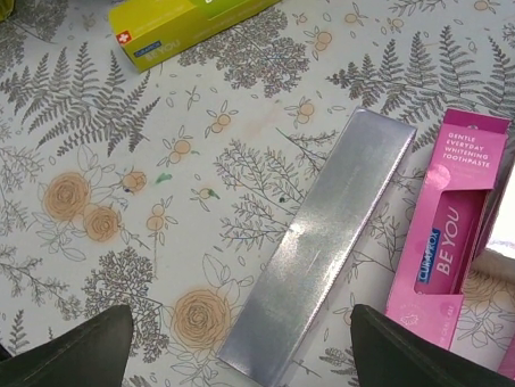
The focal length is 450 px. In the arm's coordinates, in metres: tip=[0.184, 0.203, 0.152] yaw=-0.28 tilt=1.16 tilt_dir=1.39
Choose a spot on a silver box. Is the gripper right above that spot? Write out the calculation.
Silver box: pixel (287, 297)
Where the gripper would land: (281, 342)
Offset right in the image ~ 0.004 m
Offset up in the image ~ 0.024 m
Image right, in the arm's axes = (cos(yaw), sin(yaw)) = (cos(-0.28), sin(-0.28)) = (0.961, -0.276)
Image up, in the arm's axes = (-sin(yaw), cos(yaw)) = (0.276, 0.961)
Move = offset right * image right + offset up * image up = 0.004 * (0.961, -0.276) + 0.024 * (0.276, 0.961) = (0.010, 0.022) m
Target = tip + move = (0.184, 0.203) + (0.010, 0.022) = (0.194, 0.225) m
Distance to move = sqrt(0.010**2 + 0.022**2) = 0.024 m
Lined up (within 0.02 m)? 0.024 >= 0.02, so no
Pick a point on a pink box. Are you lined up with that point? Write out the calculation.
Pink box: pixel (426, 298)
Where the gripper would land: (281, 342)
Offset right in the image ~ 0.077 m
Offset up in the image ~ 0.022 m
Image right, in the arm's axes = (cos(yaw), sin(yaw)) = (cos(-0.28), sin(-0.28)) = (0.961, -0.276)
Image up, in the arm's axes = (-sin(yaw), cos(yaw)) = (0.276, 0.961)
Move = offset right * image right + offset up * image up = 0.077 * (0.961, -0.276) + 0.022 * (0.276, 0.961) = (0.080, 0.000) m
Target = tip + move = (0.184, 0.203) + (0.080, 0.000) = (0.264, 0.203) m
Distance to move = sqrt(0.080**2 + 0.000**2) = 0.080 m
Lined up (within 0.02 m)? 0.080 >= 0.02, so no
